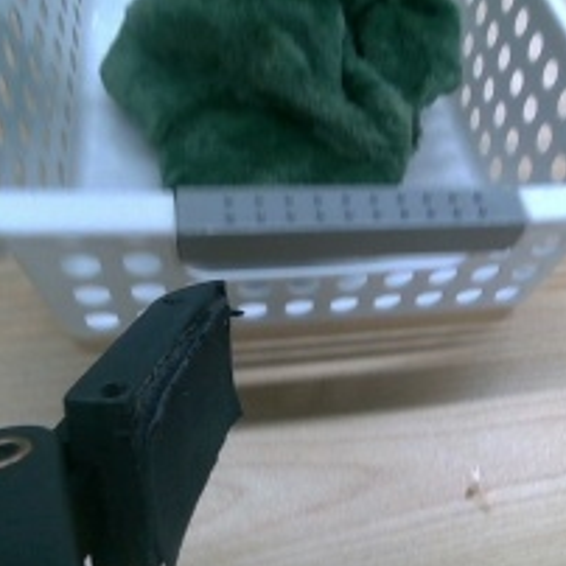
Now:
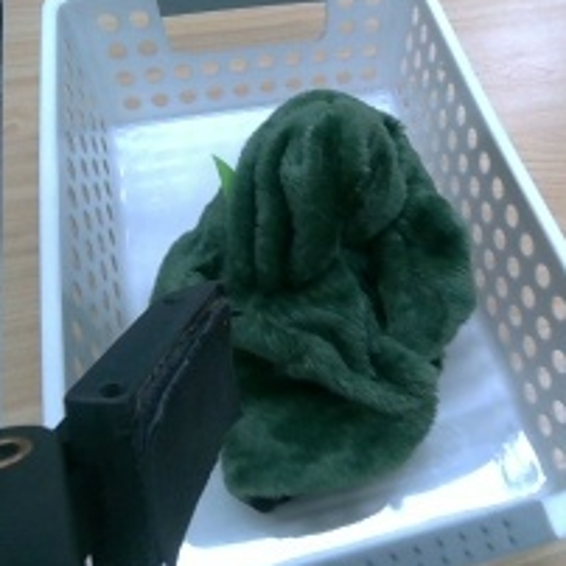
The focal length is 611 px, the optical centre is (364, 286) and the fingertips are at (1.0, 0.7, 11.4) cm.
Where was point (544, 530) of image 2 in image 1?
[518, 211]
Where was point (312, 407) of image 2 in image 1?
[271, 124]
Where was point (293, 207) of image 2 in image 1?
out of view
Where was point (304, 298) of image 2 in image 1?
out of view
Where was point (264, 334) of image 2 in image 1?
[230, 9]
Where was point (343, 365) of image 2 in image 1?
[310, 72]
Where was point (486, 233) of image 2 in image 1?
[478, 39]
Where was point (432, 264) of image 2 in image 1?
[420, 21]
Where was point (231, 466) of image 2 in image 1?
[172, 175]
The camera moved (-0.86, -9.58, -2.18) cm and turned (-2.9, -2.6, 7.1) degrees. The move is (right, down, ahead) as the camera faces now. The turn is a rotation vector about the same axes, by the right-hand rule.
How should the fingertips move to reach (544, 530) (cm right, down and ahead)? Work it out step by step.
Match in image 1: (518, 211)
Lens distortion: small
Corrected for the turn = (518, 211) rotated by (2.9, 2.6, -7.1) degrees = (537, 158)
Disparity in y = 158 - 530 = -372 px
Pixels from centre = 158 - 286 = -128 px
Depth = (focal length * move down - pixels from centre * move ahead) / disparity = (611 * (-9.58) - (-128) * (-2.18)) / (-372) = (-5853.38 - 279.04) / (-372) = -6132.42 / (-372) = 16.5 cm
Right of the camera = (x - centre x) * depth / focal length = (544 - 364) * 16.5 / 611 = 4.9 cm
Down from the camera = (y - centre y) * depth / focal length = (530 - 286) * 16.5 / 611 = 6.6 cm
Offset = (right, down, depth) - fingertips = (4.9, 6.6, 16.5) - (1.0, 0.7, 11.4) = (3.9, 5.9, 5.1) cm
Would closing now pinch that exact spot? no
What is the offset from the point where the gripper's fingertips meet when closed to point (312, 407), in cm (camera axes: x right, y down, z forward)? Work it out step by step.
Match in image 1: (271, 124)
Lens distortion: small
Corrected for the turn = (271, 124) rotated by (2.9, 2.6, -7.1) degrees = (277, 103)
Disparity in y = 103 - 407 = -304 px
Pixels from centre = 103 - 286 = -183 px
Depth = (focal length * move down - pixels from centre * move ahead) / disparity = (611 * (-9.58) - (-183) * (-2.18)) / (-304) = (-5853.38 - 398.94) / (-304) = -6252.32 / (-304) = 20.6 cm
Right of the camera = (x - centre x) * depth / focal length = (312 - 364) * 20.6 / 611 = -1.8 cm
Down from the camera = (y - centre y) * depth / focal length = (407 - 286) * 20.6 / 611 = 4.1 cm
Offset = (right, down, depth) - fingertips = (-1.8, 4.1, 20.6) - (1.0, 0.7, 11.4) = (-2.8, 3.4, 9.2) cm
Would closing now pinch that exact spot? no
